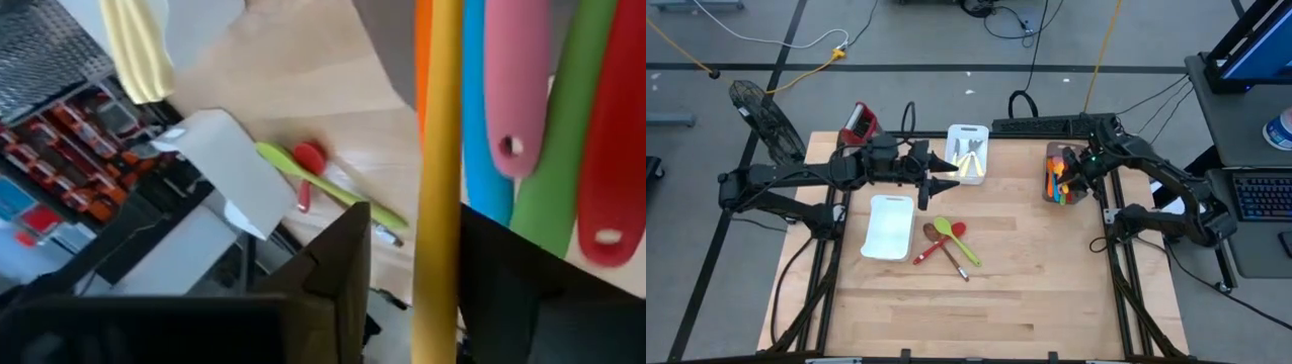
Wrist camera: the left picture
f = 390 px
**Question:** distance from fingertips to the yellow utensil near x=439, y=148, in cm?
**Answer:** 2.6 centimeters

